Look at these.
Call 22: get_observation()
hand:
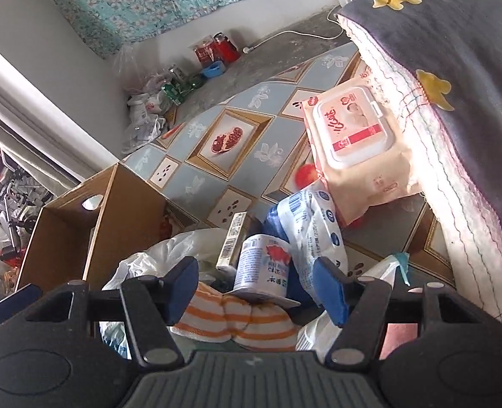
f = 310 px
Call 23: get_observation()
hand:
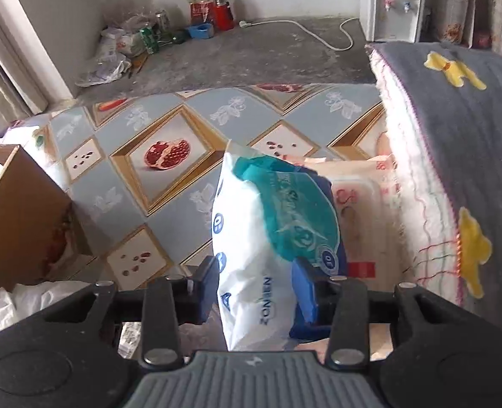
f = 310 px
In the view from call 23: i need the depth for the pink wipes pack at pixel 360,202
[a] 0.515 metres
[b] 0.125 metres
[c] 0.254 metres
[c]
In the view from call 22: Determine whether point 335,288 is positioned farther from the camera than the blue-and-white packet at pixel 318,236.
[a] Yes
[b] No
[b]
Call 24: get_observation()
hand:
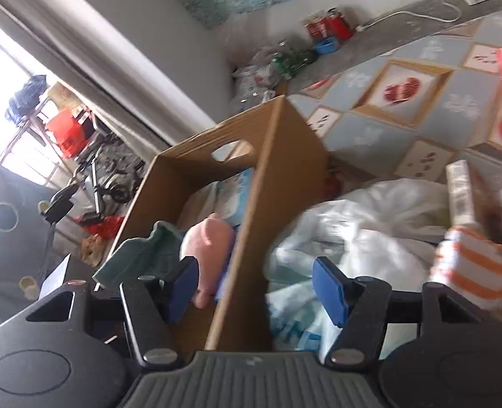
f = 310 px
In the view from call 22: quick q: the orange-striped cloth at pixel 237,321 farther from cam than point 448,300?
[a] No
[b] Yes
[b]
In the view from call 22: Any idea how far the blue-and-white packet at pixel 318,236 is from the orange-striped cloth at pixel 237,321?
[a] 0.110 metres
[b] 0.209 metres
[a]
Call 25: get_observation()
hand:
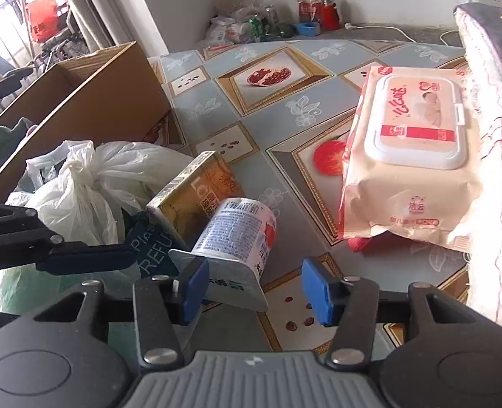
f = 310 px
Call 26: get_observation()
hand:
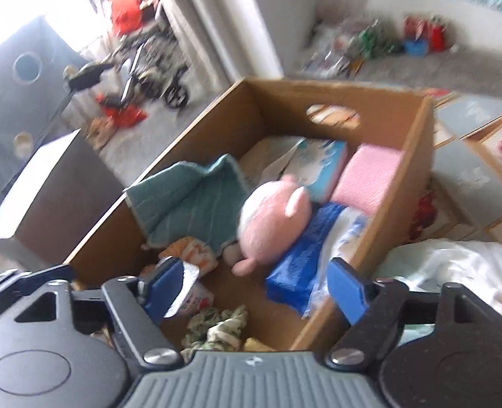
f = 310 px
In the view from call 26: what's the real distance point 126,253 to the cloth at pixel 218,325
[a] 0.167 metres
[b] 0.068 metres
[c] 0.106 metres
[a]
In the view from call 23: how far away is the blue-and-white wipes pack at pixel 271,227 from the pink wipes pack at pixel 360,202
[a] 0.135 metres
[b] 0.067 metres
[a]
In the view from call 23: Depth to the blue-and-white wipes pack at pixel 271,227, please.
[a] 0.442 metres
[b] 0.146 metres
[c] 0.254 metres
[b]
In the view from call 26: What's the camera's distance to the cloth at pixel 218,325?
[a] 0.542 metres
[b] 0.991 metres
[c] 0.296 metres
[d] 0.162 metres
[c]
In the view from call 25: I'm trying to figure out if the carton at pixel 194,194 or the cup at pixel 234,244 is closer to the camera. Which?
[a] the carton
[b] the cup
[b]
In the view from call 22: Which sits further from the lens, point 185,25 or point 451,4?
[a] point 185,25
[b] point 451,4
[a]
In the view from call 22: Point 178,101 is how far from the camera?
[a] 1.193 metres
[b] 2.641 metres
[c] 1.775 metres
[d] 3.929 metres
[c]
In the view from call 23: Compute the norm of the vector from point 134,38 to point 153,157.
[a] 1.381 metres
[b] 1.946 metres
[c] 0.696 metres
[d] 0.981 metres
[a]
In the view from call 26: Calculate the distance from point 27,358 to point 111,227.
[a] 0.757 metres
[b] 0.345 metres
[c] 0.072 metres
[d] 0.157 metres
[b]
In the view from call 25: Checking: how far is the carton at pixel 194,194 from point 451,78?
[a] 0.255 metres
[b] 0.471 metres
[a]
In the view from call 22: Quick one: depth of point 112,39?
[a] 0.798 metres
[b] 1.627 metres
[b]
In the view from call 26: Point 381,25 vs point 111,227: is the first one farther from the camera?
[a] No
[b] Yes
[b]
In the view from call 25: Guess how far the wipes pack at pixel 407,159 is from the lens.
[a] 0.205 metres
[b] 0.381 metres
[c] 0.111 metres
[a]
